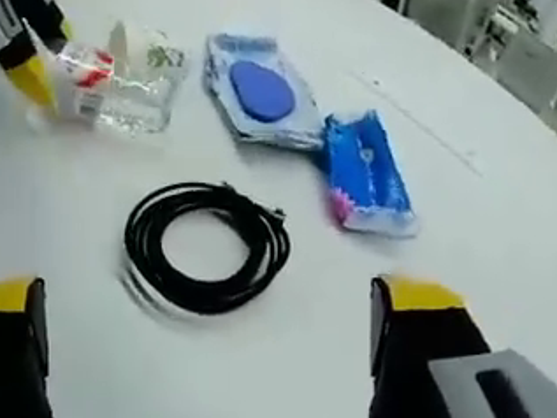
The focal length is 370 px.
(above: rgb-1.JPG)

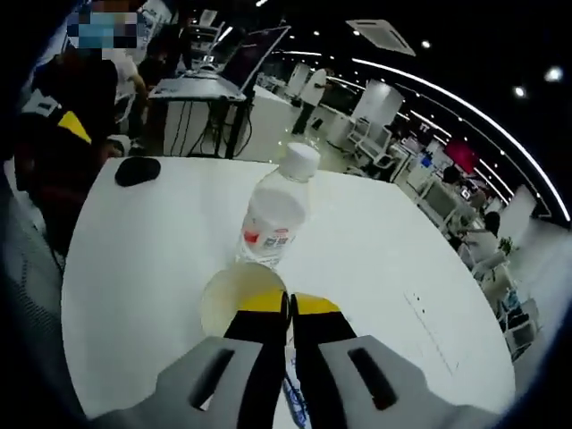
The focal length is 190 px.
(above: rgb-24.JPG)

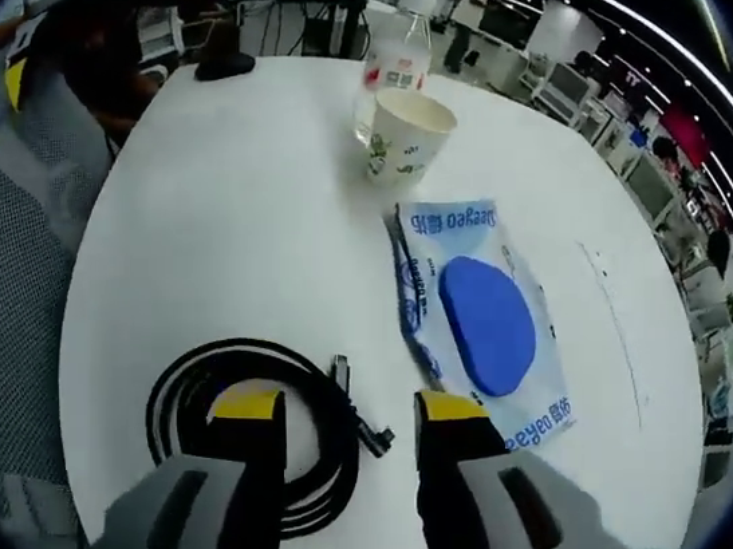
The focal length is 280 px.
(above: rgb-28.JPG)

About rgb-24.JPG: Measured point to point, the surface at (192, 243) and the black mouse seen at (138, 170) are 0.196 m apart.
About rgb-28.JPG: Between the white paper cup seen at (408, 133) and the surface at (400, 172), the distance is 0.041 m.
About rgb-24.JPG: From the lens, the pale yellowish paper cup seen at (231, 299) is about 0.129 m away.
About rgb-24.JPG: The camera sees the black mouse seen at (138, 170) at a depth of 0.271 m.
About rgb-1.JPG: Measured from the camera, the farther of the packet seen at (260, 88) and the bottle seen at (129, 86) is the packet.
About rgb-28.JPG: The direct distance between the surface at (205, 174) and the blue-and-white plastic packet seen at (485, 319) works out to 0.266 m.
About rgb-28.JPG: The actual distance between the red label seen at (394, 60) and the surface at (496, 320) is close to 0.236 m.
